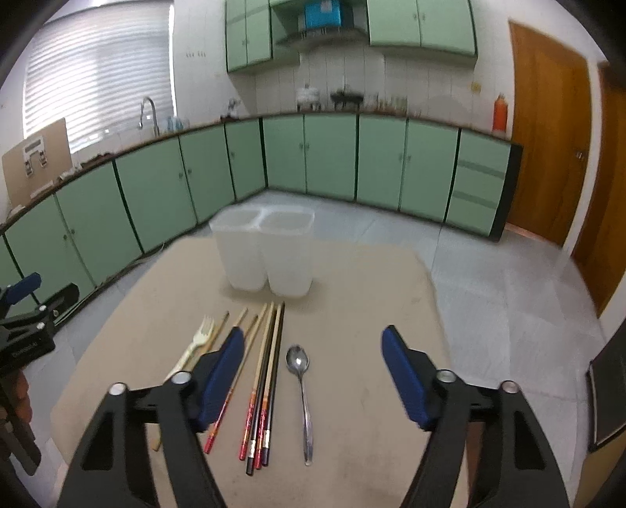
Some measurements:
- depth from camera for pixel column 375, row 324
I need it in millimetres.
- Roughly 324 mm.
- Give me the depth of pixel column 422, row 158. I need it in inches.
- Looks like 55.5 in.
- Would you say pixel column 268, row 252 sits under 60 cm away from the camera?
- yes
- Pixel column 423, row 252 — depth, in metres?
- That's 1.357 m.
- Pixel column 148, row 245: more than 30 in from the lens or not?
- yes
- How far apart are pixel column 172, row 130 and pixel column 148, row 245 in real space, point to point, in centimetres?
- Around 109.2 cm, point to point.
